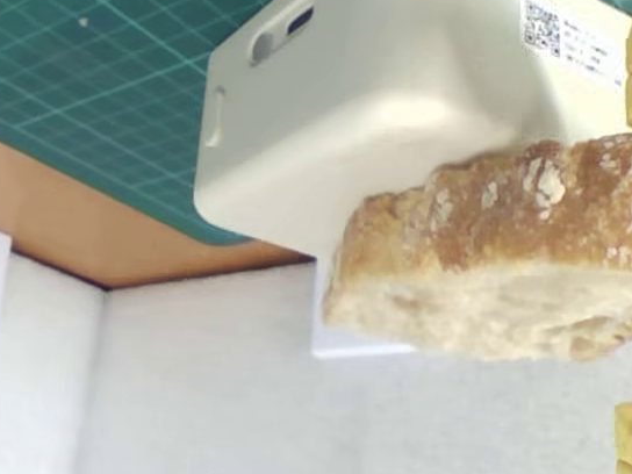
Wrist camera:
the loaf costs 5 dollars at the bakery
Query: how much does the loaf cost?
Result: 5 dollars
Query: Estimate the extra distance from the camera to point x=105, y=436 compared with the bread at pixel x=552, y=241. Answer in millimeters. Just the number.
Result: 340
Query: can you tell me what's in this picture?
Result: a piece of crusty bread is up against a smooth off-white object, with a gridded mat on a brown surface and pale walls around them.
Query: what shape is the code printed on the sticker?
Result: square
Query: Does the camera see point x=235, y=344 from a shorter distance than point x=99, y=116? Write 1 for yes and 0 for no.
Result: 0
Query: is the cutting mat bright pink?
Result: no, it's dark green
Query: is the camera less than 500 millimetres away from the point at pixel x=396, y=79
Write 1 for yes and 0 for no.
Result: 1
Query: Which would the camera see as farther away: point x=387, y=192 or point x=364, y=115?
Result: point x=387, y=192
